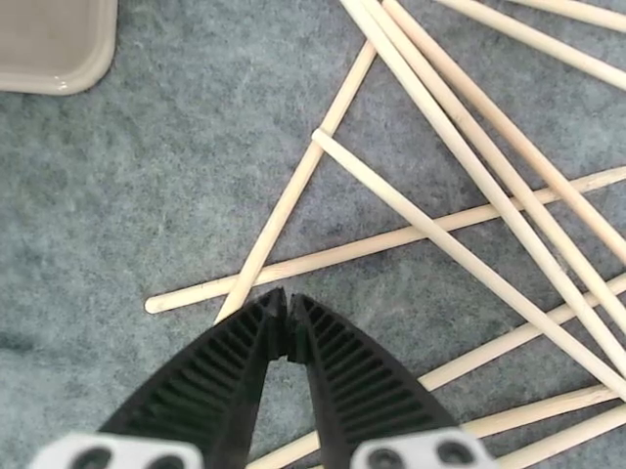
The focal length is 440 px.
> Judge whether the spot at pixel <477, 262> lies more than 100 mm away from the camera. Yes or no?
yes
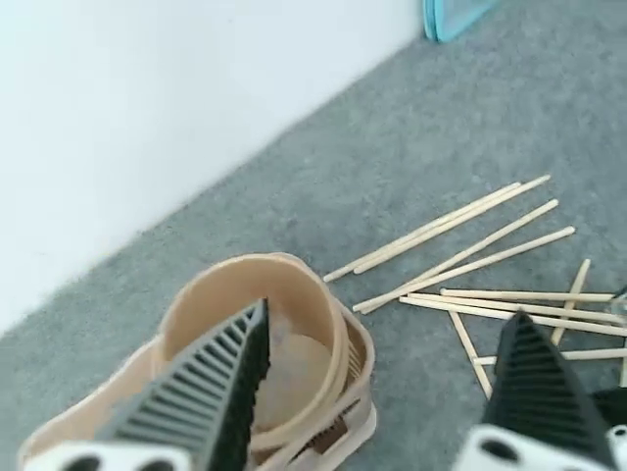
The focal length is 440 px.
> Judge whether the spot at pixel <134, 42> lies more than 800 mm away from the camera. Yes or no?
no
